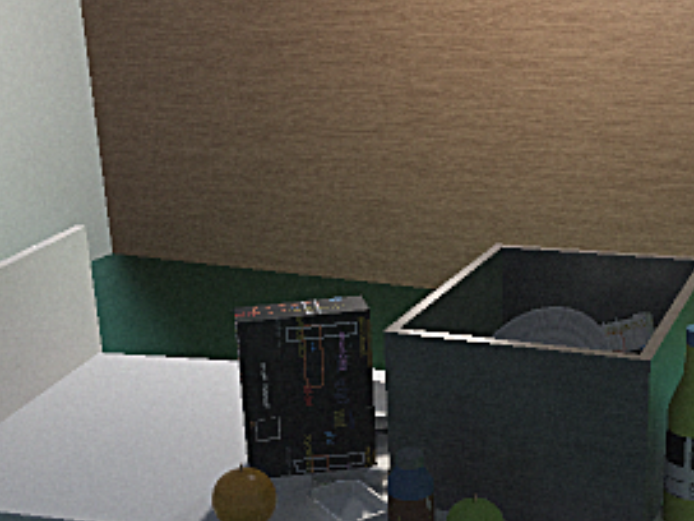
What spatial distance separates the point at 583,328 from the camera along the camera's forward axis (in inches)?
52.24

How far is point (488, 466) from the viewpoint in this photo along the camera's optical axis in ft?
4.023

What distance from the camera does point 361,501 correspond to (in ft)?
4.243

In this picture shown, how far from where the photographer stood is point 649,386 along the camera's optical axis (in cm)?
111.8

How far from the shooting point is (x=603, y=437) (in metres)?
1.155

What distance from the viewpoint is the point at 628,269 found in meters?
1.494

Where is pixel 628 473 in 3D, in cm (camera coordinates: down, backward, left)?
(23.0, -115.3, -30.3)

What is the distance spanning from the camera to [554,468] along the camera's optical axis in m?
1.190

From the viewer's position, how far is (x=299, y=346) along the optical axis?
1331 mm

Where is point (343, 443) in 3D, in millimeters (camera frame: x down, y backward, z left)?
(237, -1375, 5)

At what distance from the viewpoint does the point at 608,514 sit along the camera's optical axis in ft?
3.857
